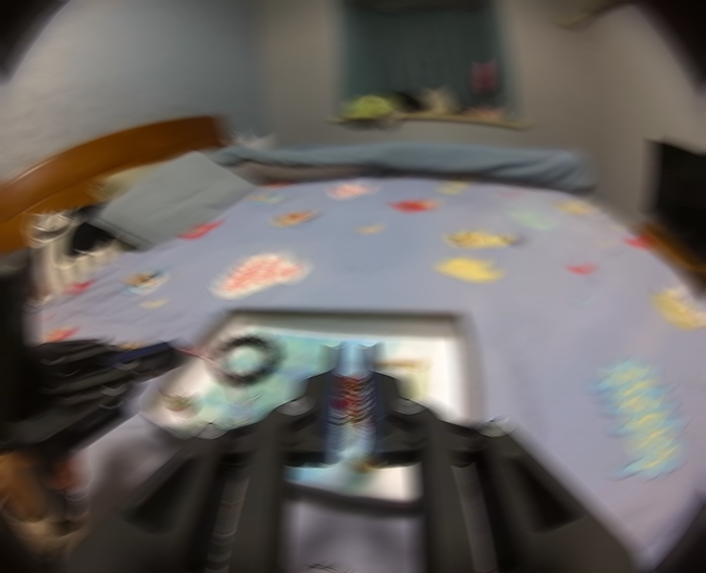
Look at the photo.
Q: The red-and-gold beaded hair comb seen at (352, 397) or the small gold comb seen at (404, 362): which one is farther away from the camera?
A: That's the small gold comb.
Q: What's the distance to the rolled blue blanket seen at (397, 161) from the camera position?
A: The camera is 104.0 centimeters from the rolled blue blanket seen at (397, 161).
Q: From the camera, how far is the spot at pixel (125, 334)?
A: That's 35.3 centimeters.
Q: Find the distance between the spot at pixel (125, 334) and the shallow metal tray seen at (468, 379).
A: Just about 51.3 centimeters.
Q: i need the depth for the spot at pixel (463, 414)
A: About 19.0 centimeters from the camera.
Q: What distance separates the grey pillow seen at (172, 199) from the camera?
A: Its depth is about 81.0 centimeters.
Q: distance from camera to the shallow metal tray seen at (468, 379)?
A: That's 20.3 centimeters.
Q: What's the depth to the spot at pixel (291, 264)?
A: I'd estimate 49.5 centimeters.
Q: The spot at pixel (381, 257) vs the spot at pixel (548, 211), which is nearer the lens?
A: It looks like the spot at pixel (381, 257) is nearer.
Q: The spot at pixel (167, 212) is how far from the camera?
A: The camera is 75.1 centimeters from the spot at pixel (167, 212).
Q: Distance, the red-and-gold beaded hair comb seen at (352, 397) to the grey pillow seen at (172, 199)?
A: Looks like 101.5 centimeters.
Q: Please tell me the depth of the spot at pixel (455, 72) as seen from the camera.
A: Maybe 187.9 centimeters.
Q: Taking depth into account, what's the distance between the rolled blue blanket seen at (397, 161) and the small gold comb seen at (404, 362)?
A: Just about 99.9 centimeters.
